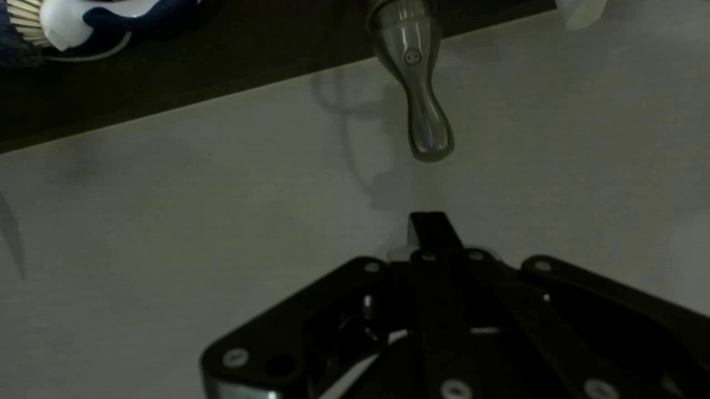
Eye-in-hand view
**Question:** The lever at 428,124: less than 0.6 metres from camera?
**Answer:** yes

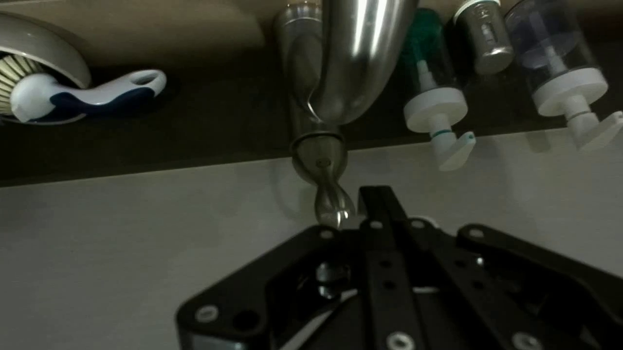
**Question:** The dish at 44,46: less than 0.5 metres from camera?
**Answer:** yes

